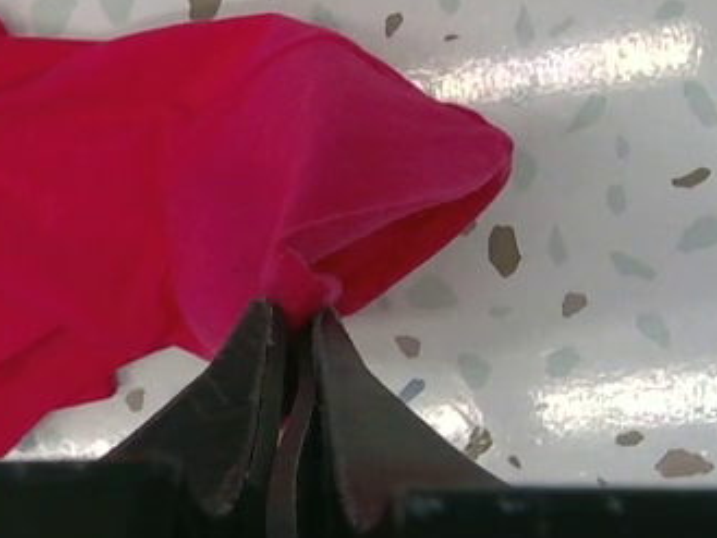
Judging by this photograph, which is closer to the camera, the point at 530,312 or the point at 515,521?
the point at 515,521

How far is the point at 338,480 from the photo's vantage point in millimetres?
75

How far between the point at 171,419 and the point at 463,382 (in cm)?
27.2

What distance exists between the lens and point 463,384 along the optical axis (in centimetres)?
35.5

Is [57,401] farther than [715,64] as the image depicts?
Yes

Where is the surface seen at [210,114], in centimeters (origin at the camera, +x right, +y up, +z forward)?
(-5.6, 5.9, 32.0)

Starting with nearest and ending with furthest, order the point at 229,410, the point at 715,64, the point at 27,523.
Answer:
the point at 27,523 → the point at 229,410 → the point at 715,64

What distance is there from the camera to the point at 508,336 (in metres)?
0.350

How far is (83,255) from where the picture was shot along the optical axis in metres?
0.339

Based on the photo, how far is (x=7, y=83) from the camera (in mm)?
338

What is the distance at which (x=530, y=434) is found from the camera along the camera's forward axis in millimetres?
355

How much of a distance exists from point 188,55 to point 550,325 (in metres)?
0.177

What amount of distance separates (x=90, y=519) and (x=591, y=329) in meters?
0.330

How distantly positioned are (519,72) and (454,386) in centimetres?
12.8

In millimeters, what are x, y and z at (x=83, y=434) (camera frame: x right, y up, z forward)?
(-121, -73, 376)

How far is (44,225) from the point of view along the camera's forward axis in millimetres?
339

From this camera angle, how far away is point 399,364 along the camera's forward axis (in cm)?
35.6

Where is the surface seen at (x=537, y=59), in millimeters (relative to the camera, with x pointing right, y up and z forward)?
(69, 81, 332)

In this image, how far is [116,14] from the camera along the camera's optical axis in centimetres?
34.6

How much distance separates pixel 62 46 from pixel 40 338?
0.395ft

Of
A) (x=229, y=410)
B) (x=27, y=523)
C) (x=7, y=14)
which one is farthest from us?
(x=7, y=14)

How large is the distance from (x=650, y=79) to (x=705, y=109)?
0.023 m

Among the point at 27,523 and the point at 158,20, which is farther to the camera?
the point at 158,20
